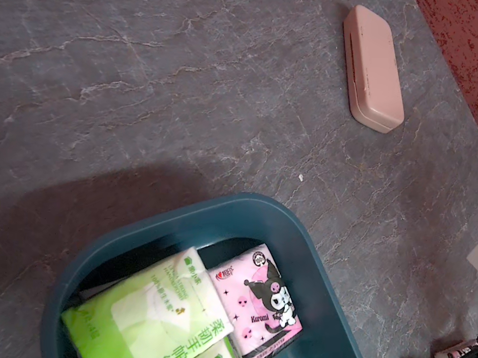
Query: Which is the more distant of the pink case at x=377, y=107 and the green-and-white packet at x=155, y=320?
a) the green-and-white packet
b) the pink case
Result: b)
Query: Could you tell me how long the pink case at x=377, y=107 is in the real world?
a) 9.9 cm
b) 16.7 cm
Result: b)
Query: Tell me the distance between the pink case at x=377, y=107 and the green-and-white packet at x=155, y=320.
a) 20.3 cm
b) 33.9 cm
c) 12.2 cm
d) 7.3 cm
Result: b)
